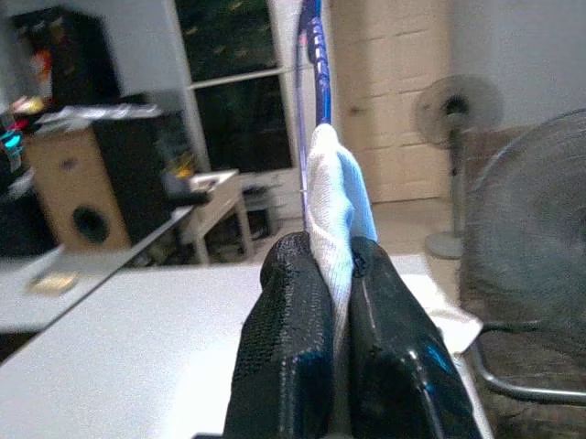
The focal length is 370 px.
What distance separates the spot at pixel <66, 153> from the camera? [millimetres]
962

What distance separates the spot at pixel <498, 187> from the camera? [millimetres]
706

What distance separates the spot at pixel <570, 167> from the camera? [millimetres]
663

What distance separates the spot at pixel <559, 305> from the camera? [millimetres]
750

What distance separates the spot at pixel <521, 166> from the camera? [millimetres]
692

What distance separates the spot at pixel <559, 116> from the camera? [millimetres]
681

